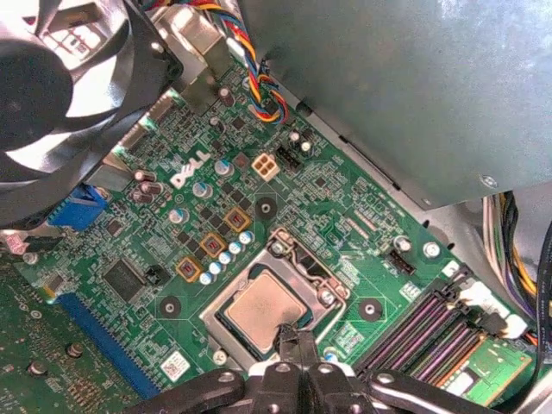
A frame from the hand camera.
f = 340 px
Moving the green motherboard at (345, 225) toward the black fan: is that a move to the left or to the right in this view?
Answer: left
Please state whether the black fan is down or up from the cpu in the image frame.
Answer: up
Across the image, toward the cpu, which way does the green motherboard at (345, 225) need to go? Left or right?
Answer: left
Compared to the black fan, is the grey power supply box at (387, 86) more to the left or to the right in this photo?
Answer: right
